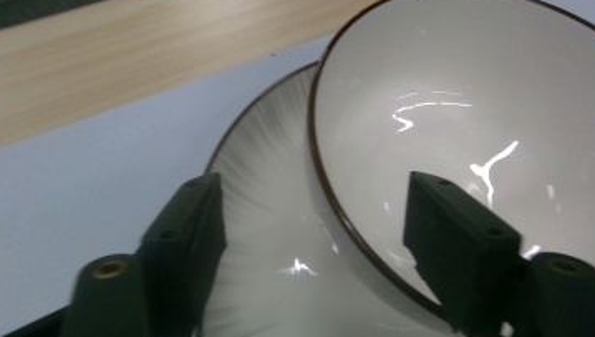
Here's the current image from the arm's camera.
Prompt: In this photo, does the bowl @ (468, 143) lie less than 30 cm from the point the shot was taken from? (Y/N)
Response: Y.

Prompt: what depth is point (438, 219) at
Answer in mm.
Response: About 84 mm from the camera.

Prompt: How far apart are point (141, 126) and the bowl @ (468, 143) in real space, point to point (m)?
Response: About 0.150 m, straight-line.

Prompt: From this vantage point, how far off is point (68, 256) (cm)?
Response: 14.3 cm or so.

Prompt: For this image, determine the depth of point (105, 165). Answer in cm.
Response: About 16.1 cm.

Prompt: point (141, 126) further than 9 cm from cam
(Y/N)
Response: Y.

